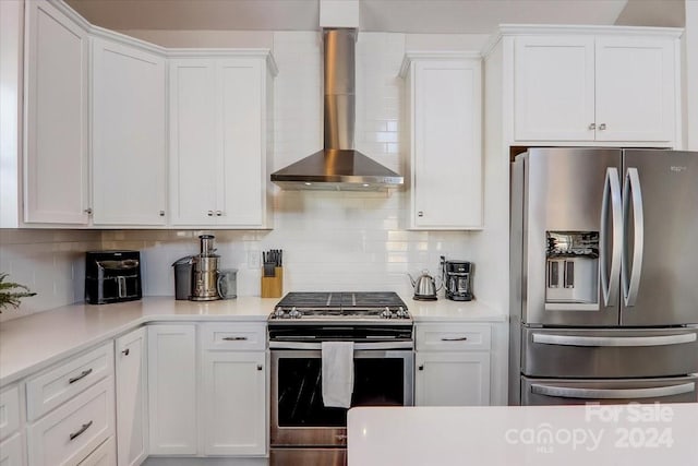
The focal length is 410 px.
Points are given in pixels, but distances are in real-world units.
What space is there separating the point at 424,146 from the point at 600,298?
1.32 m

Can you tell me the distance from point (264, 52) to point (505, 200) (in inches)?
68.5

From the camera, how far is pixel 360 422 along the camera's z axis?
1051 millimetres

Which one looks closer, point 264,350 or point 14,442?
point 14,442

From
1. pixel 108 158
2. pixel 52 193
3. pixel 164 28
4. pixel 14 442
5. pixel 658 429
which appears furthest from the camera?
pixel 164 28

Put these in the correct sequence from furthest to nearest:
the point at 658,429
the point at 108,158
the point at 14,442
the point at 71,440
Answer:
the point at 108,158 → the point at 71,440 → the point at 14,442 → the point at 658,429

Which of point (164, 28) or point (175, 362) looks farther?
point (164, 28)

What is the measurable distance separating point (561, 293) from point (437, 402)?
0.90 m

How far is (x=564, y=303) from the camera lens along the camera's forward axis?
82.3 inches

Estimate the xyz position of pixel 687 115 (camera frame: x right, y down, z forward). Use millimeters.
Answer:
(1998, -695, 2445)

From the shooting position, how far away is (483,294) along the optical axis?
106 inches

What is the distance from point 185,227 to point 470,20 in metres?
2.40

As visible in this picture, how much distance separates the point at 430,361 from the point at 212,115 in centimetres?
201

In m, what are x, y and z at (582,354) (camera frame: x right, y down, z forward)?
(1.18, 0.61, 2.08)

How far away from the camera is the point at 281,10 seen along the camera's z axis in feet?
9.26

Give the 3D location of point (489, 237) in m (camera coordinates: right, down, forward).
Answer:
(0.88, 0.03, 2.59)

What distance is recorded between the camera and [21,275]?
7.26 feet

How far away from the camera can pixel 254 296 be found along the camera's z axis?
9.70ft

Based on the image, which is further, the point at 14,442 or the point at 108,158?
the point at 108,158

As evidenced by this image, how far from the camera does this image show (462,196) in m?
2.67

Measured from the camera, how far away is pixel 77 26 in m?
2.20

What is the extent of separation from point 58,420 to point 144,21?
8.40 feet

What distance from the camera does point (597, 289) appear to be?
2068 mm
